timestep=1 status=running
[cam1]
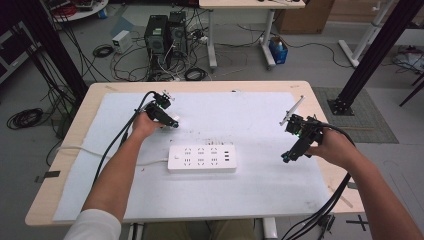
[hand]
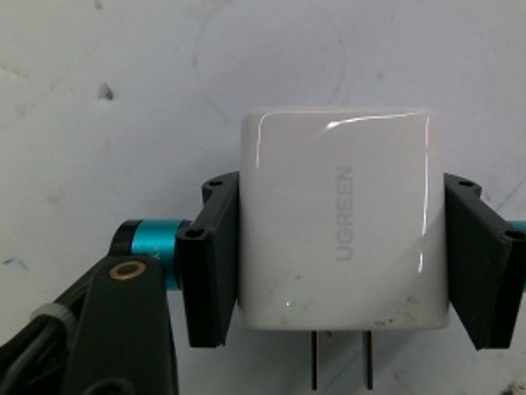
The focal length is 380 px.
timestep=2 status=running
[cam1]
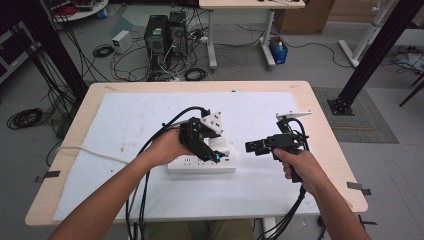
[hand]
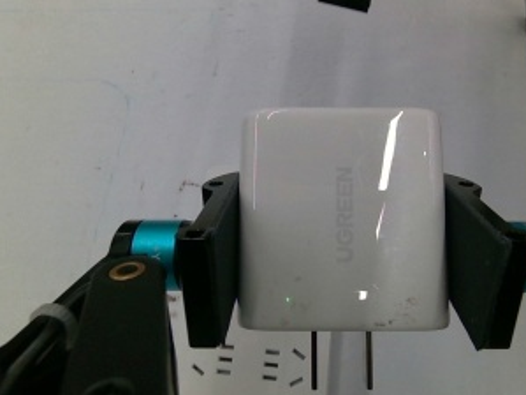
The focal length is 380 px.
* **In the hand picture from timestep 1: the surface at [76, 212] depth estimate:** 12.4 cm
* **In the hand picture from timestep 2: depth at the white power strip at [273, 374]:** 20.2 cm
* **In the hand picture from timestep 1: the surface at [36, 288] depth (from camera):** 12.1 cm
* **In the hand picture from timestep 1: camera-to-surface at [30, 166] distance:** 12.8 cm
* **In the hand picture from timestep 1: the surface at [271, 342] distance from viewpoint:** 11.3 cm
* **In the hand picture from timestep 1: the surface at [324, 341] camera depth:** 11.1 cm
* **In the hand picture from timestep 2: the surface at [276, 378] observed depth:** 20.1 cm
